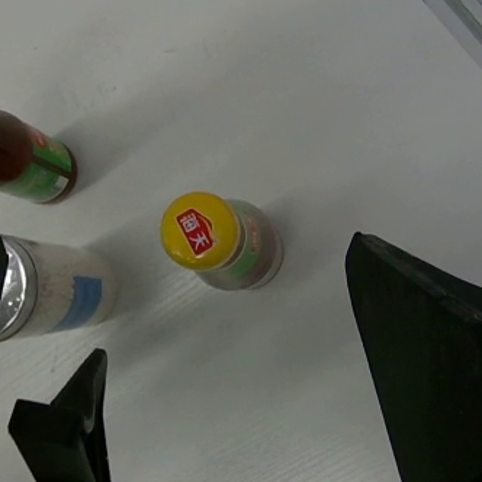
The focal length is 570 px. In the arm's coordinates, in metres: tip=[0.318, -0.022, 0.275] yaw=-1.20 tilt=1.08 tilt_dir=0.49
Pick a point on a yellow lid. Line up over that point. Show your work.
Yellow lid: pixel (201, 231)
Spot straight below the gripper: (226, 260)
Error right in the image ~ -0.009 m
Error up in the image ~ 0.012 m
Image right, in the arm's axes = (cos(yaw), sin(yaw)) = (cos(-1.20), sin(-1.20)) = (0.362, -0.932)
Image up, in the arm's axes = (-sin(yaw), cos(yaw)) = (0.932, 0.362)
Move = error right * image right + error up * image up = -0.009 * (0.362, -0.932) + 0.012 * (0.932, 0.362) = (0.008, 0.013) m
Goal = tip + move = (0.318, -0.022) + (0.008, 0.013) = (0.326, -0.009) m
Length of the move = sqrt(0.008**2 + 0.013**2) = 0.015 m
Lined up before the move (within 0.02 m)? 0.015 < 0.02, so yes
